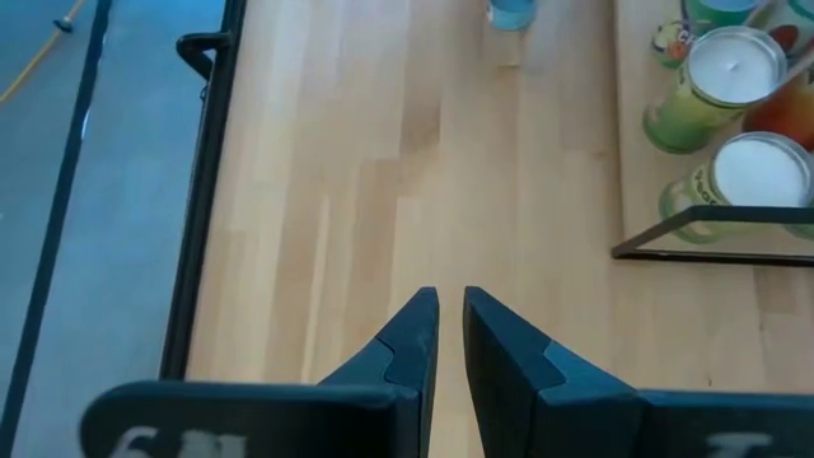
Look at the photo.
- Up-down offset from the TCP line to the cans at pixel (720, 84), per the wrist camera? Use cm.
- Up: 5.6 cm.
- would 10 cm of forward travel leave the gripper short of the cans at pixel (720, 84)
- Yep.
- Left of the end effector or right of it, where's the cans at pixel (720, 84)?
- Right.
